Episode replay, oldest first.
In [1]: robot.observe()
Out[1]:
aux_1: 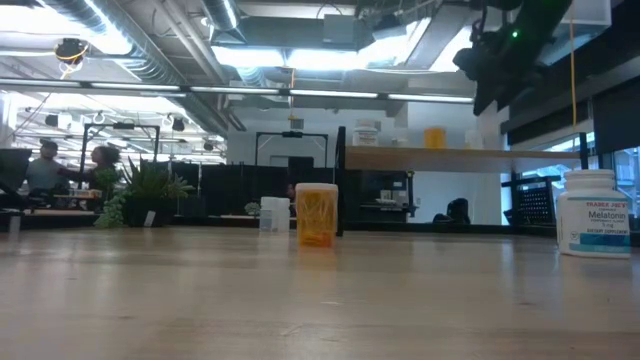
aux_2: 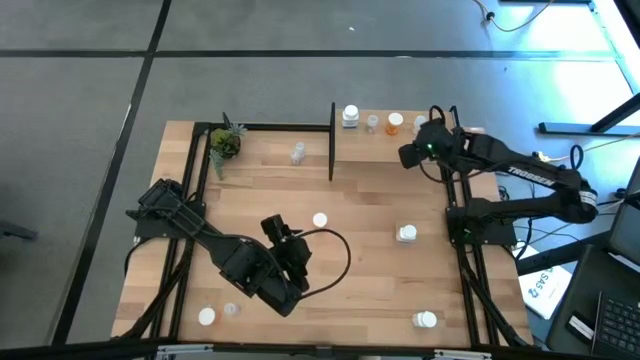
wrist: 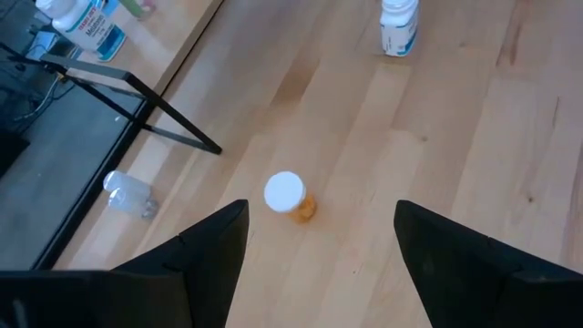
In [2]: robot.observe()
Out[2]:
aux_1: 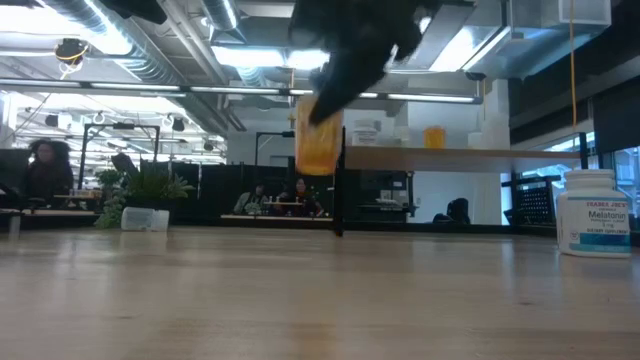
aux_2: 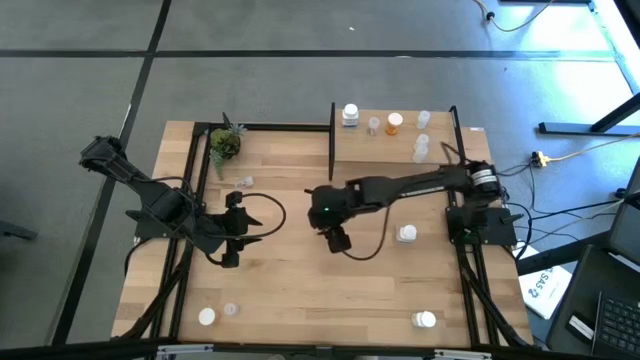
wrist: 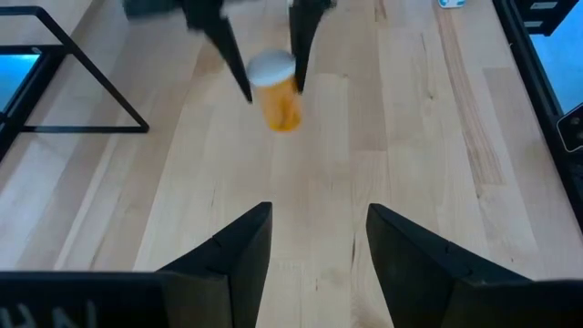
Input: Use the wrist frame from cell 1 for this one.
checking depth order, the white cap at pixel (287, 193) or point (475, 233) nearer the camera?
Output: Of the white cap at pixel (287, 193) and point (475, 233), the shallower in depth is point (475, 233).
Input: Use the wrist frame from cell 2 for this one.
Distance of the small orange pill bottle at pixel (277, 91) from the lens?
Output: The distance from the camera to the small orange pill bottle at pixel (277, 91) comes out to 244 millimetres.
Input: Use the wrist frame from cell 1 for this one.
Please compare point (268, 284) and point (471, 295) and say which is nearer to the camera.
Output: Comparing point (268, 284) with point (471, 295), the nearer to the camera is point (471, 295).
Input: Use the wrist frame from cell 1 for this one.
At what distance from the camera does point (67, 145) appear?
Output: From the lens, point (67, 145) is about 2139 millimetres away.
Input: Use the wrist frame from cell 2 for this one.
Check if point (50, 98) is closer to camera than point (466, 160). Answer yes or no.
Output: No
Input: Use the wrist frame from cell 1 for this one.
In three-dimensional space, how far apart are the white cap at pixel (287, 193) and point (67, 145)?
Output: Straight-line distance, the white cap at pixel (287, 193) to point (67, 145): 2469 millimetres.
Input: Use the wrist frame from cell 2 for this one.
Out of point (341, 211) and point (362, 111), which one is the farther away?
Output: Measured from the camera, the farther of point (341, 211) and point (362, 111) is point (362, 111).
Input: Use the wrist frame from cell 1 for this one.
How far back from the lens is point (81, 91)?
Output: Point (81, 91) has a depth from the camera of 2388 millimetres.
